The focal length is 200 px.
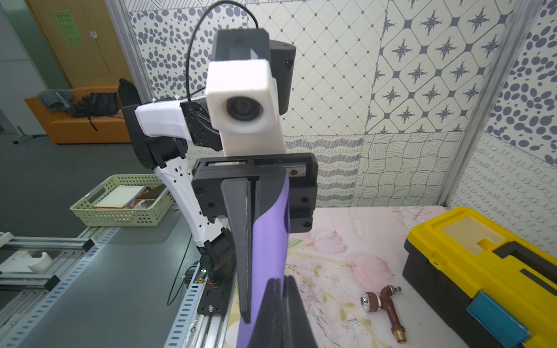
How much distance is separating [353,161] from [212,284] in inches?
22.58

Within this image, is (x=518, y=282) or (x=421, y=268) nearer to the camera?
(x=518, y=282)

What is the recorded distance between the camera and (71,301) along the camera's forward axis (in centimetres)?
53.1

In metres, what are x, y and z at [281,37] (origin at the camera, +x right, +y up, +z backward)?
(0.007, 0.345, -0.546)

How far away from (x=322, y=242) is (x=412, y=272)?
243 mm

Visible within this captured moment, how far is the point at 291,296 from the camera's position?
0.079 m

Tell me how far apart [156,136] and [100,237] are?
559 mm

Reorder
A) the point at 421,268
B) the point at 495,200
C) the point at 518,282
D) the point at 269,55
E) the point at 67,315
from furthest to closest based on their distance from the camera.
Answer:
the point at 495,200 > the point at 67,315 > the point at 421,268 > the point at 518,282 > the point at 269,55

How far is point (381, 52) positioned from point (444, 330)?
650mm

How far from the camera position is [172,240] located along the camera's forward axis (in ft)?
2.231

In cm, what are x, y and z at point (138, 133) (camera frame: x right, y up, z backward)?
(-26.9, 7.2, -38.9)

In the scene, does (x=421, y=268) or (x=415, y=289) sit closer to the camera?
(x=421, y=268)

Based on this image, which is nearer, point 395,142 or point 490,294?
point 490,294

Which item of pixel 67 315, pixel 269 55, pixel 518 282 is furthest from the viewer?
pixel 67 315

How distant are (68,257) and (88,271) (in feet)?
0.365

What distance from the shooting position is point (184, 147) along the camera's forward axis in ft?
1.517

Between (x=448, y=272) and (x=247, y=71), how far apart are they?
1.703 feet

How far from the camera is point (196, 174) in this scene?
0.153 metres

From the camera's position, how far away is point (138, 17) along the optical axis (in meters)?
0.545

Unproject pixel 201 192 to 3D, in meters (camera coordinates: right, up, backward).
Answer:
(-0.062, -0.014, -0.161)

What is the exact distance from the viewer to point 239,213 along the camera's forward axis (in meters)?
0.135

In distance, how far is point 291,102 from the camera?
630 mm

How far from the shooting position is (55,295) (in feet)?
1.785
